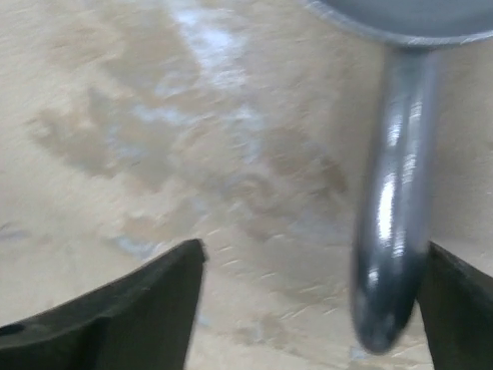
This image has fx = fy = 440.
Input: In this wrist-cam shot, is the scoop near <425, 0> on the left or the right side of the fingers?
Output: Right, that's it.
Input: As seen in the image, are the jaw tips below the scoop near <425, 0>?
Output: Yes.
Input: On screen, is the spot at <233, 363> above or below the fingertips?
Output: In the shot, the spot at <233, 363> is below the fingertips.
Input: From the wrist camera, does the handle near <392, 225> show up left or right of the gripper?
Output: Right, I think.
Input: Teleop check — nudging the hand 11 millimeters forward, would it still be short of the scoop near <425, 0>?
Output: yes
